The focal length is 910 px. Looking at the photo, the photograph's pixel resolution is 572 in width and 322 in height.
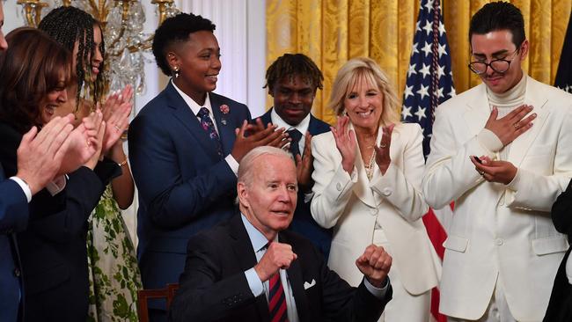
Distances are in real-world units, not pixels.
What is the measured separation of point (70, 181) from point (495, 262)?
1.71 meters

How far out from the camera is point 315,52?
236 inches

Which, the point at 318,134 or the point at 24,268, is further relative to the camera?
the point at 318,134

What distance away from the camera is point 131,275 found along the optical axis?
11.9 ft

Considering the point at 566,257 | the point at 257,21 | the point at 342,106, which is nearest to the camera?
the point at 566,257

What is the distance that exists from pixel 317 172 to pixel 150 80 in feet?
6.25

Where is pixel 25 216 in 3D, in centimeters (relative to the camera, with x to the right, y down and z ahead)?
(-67, 14, 235)

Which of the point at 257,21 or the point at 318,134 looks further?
the point at 257,21

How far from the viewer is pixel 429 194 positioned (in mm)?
3760

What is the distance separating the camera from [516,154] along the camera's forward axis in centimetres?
361

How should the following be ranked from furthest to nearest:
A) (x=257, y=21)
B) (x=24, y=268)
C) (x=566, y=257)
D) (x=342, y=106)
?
(x=257, y=21)
(x=342, y=106)
(x=566, y=257)
(x=24, y=268)

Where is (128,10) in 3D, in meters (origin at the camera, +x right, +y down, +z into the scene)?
(-0.82, -0.78, 4.71)

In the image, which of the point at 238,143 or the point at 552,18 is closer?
the point at 238,143

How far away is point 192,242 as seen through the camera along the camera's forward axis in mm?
2920

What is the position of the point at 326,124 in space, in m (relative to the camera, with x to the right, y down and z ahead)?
(0.20, -0.18, 4.57)

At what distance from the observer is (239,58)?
5953mm

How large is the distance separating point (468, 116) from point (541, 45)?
2751 millimetres

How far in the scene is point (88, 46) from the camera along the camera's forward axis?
11.8 feet

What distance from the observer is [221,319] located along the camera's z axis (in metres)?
2.81

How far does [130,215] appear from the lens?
18.2ft

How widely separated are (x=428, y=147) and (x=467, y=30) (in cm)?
89

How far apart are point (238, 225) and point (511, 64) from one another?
1370mm

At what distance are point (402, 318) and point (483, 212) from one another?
626 millimetres
